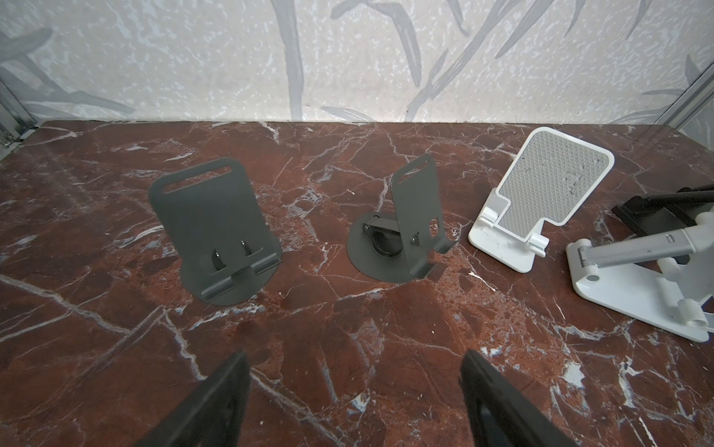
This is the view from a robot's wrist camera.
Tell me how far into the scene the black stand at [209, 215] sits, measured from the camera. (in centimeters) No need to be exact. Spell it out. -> Seventeen centimetres
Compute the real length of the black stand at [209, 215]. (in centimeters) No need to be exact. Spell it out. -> Eleven centimetres
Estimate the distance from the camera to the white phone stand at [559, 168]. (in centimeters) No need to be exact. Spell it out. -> Twenty-two centimetres
